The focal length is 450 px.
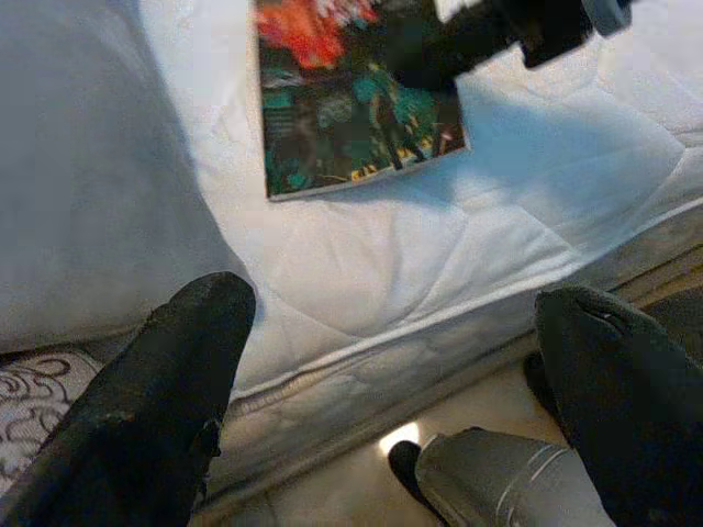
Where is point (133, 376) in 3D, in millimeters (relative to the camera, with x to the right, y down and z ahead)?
(-32, 16, 63)

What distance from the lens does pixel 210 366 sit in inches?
3.05

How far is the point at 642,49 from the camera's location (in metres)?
0.339

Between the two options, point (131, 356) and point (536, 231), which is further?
point (536, 231)

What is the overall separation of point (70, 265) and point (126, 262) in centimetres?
2.1

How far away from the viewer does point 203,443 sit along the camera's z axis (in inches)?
2.96

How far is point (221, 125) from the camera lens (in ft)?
1.027

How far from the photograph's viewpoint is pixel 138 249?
0.195 meters

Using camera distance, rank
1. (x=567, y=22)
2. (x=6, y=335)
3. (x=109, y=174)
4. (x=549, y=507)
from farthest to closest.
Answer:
(x=549, y=507) → (x=567, y=22) → (x=109, y=174) → (x=6, y=335)

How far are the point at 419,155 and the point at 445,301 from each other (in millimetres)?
103

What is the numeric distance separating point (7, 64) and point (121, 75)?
1.98 inches

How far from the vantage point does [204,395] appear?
75 mm

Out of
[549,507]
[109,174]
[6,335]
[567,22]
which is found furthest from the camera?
[549,507]

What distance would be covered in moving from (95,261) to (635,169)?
35.8cm

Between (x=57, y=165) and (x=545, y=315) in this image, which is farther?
(x=57, y=165)

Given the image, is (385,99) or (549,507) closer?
(549,507)

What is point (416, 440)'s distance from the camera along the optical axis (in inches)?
29.79

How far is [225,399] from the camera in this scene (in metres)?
0.086

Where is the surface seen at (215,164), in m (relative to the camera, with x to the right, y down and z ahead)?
(-0.095, -0.068, 0.301)

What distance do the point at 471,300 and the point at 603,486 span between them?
257mm

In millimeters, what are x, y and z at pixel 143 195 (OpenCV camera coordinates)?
(-97, -32, 203)

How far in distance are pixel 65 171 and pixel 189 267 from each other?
65 mm

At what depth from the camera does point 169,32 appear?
353 millimetres
